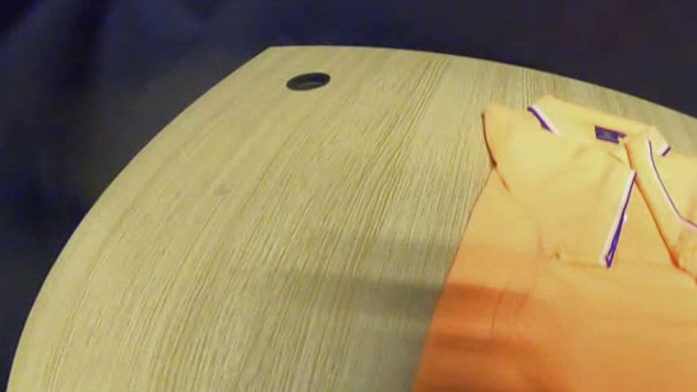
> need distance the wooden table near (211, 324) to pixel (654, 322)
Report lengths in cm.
31.8
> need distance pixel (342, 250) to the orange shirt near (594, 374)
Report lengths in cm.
20.1
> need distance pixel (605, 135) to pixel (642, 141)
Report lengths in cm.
4.5
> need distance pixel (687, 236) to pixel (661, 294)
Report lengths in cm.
8.7
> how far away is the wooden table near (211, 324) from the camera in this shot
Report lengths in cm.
26.3
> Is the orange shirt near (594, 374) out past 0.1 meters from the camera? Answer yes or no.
yes
